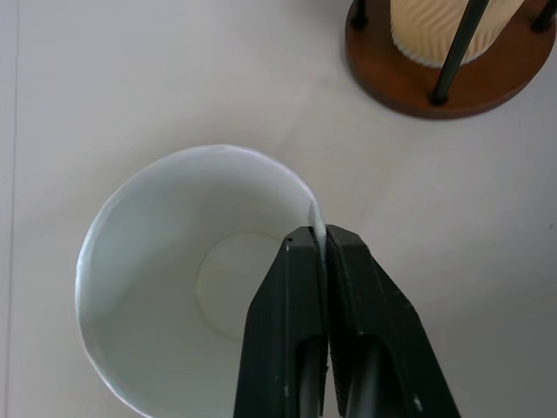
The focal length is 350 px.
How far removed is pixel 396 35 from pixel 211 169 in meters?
0.149

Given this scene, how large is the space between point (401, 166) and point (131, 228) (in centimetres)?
13.9

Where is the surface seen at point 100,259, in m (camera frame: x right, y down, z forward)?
(-0.054, 0.015, 0.102)

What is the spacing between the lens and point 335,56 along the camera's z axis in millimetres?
207

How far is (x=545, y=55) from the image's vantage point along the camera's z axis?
0.176 meters

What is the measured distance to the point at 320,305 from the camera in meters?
0.064

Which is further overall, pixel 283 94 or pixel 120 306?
pixel 283 94

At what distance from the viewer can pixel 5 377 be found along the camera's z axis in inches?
7.99

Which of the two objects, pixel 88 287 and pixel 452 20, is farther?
pixel 452 20

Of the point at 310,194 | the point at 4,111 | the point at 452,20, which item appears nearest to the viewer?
the point at 310,194

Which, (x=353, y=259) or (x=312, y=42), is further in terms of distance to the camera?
(x=312, y=42)

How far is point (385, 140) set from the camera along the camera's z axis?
0.190m

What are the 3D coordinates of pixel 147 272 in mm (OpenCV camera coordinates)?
(-47, 22, 122)

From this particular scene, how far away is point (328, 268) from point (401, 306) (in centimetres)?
1.9

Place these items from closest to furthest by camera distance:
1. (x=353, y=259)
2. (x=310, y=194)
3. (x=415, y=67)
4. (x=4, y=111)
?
(x=353, y=259)
(x=310, y=194)
(x=415, y=67)
(x=4, y=111)

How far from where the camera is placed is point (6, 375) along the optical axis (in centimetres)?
20.3

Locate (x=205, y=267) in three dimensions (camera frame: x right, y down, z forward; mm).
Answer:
(-34, 26, 158)

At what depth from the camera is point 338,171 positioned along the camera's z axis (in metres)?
0.191

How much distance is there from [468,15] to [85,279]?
0.172m

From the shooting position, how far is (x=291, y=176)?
0.098 meters

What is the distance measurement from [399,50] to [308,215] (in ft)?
0.489

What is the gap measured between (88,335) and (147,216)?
0.129ft

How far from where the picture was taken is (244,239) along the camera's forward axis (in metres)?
0.159
